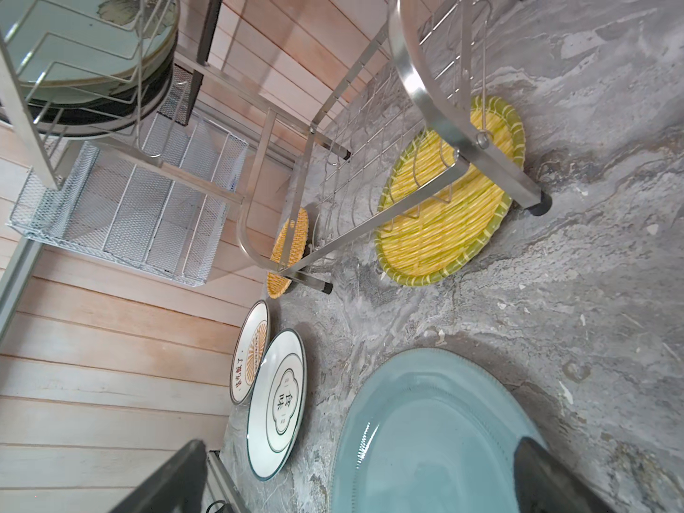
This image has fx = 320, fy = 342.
**Question:** In the gripper frame, what is the left/right and up/down move toward the grey-blue plate located at (423, 494) in m? Round it. Answer in a sentence.
**Answer:** You point straight at the grey-blue plate located at (423, 494) after moving 0.05 m right and 0.16 m down.

**Question:** How far ahead along the tool axis is the woven plate located at (432, 241) from the TCP in m? Round it. Answer in a sentence.
**Answer:** The gripper's remaining advance to be level with the woven plate located at (432, 241) is 0.22 m.

**Question:** How much reach is still needed along the approach axis to get level with the grey-blue plate located at (423, 494) in m? Round it. Answer in a sentence.
**Answer:** Only counting the approach direction, the grey-blue plate located at (423, 494) is forward of the fingertip plane by 0.08 m.

**Question:** Checking alignment with the woven plate located at (432, 241): does the arm go left or right? Answer in a sentence.
**Answer:** To grasp the woven plate located at (432, 241), the jaws have to slide right.

